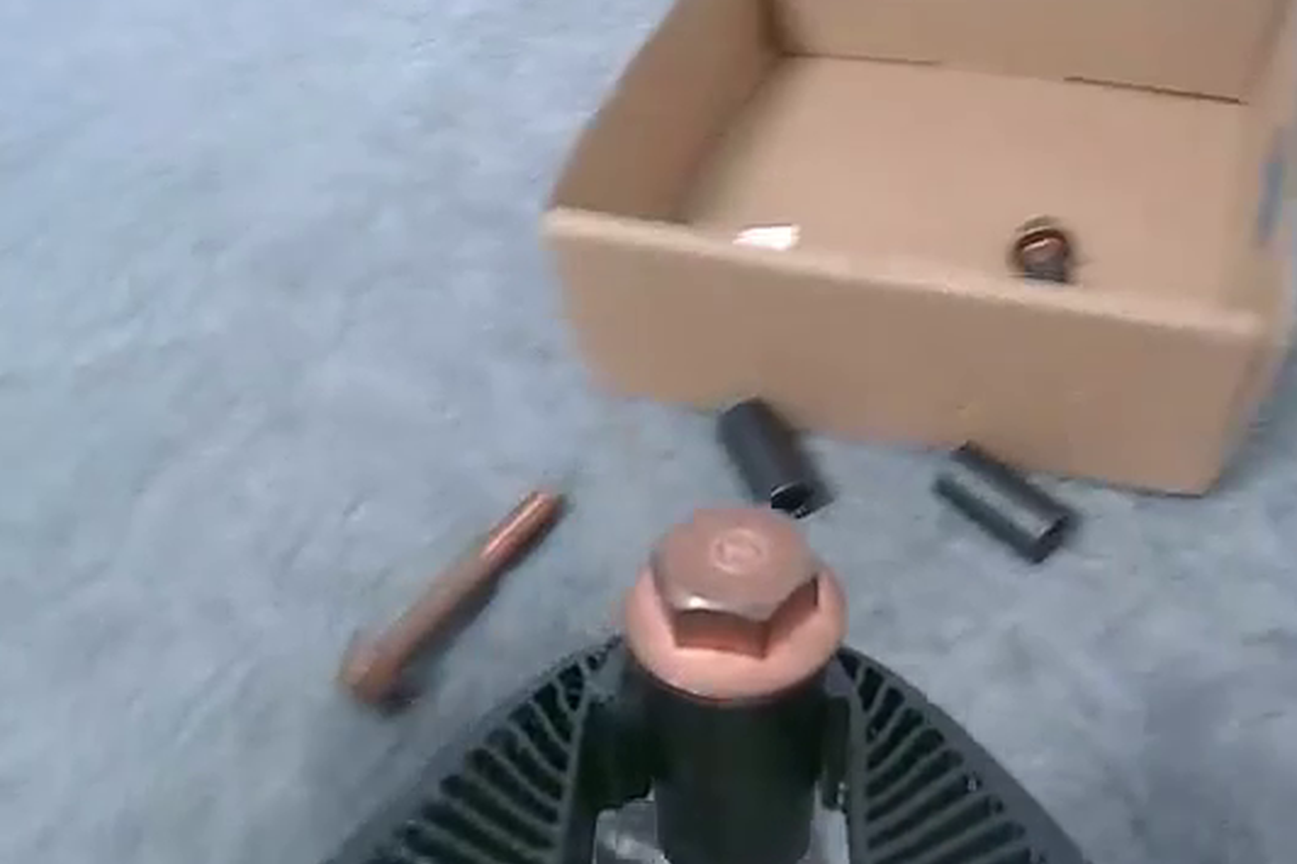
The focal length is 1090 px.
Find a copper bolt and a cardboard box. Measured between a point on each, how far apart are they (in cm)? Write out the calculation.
Copper bolt: pixel (373, 670), depth ≈ 28.0 cm
Cardboard box: pixel (899, 74), depth ≈ 42.9 cm
Difference across the image ≈ 25.3 cm
Depth difference = 42.9 − 28.0 = 14.9 cm
Straight-line distance = √(difference across the image² + depth difference²) = √(25.3² + 14.9²) = 29.4 cm
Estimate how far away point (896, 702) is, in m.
0.112
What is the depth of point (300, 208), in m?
0.411
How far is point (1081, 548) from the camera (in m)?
0.302
